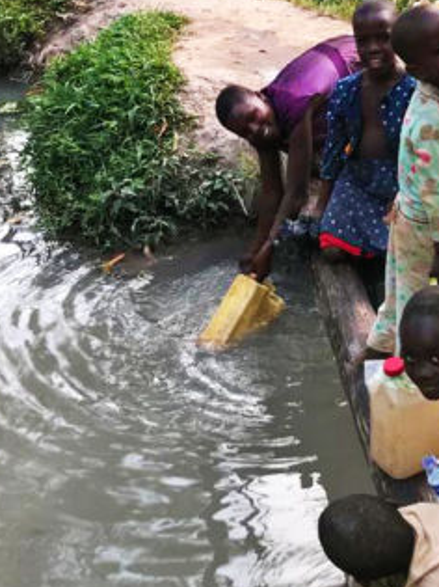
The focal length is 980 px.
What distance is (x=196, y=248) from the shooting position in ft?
18.2

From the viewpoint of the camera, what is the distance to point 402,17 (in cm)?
289

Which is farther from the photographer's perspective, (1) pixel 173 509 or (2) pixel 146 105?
(2) pixel 146 105

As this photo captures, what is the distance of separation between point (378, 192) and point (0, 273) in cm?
236

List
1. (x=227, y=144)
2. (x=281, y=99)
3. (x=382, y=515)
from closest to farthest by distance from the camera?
(x=382, y=515) → (x=281, y=99) → (x=227, y=144)

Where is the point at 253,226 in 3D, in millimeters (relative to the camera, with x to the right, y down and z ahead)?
(197, -380, 5584)

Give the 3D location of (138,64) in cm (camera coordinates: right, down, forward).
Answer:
(-52, -147, 640)

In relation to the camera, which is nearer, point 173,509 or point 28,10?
point 173,509

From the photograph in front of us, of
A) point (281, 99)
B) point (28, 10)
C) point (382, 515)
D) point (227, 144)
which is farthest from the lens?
point (28, 10)

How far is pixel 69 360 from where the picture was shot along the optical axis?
4.56 m

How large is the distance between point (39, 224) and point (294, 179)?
214cm

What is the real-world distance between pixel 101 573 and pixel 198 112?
3370 millimetres

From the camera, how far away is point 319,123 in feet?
14.1

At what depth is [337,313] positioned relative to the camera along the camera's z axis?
3.97 metres

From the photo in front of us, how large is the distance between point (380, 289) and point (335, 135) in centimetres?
71

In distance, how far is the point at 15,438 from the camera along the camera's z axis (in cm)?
404

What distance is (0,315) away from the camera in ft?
16.4

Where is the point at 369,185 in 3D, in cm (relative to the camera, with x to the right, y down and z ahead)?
(61, -44, 395)

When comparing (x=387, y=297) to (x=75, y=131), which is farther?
(x=75, y=131)

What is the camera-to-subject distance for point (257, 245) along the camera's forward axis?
4.54 metres

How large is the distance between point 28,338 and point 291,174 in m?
1.48

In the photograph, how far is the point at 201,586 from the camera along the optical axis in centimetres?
326

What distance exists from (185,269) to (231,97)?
1.37 m
